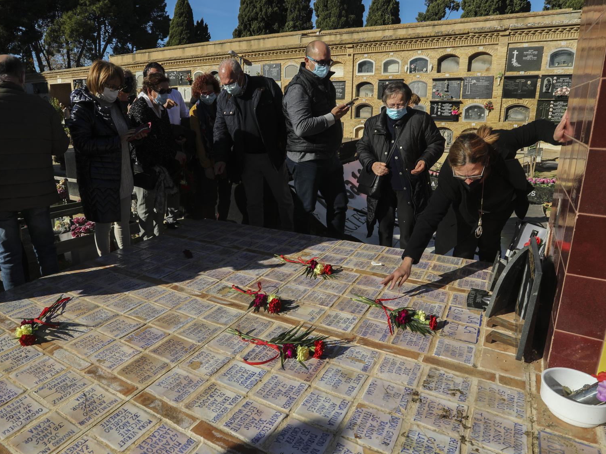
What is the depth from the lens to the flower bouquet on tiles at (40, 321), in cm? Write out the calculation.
Opposite edges: (16, 338), (72, 298)
Actual span across the line of sight ≈ 32.5 cm
Apparent span = √((72 − 16)² + (338 − 298)²) = 69 px
Focal length ≈ 410 px
Distance from the camera = focal length × actual span ÷ apparent span = 410 × 32.5 ÷ 69 = 193.1 cm
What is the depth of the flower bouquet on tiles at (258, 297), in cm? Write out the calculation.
Opposite edges: (233, 285), (280, 313)
Actual span across the line of sight ≈ 28.9 cm
Apparent span = √((280 − 233)² + (313 − 285)²) = 55 px
Distance from the camera = focal length × actual span ÷ apparent span = 410 × 28.9 ÷ 55 = 215.4 cm
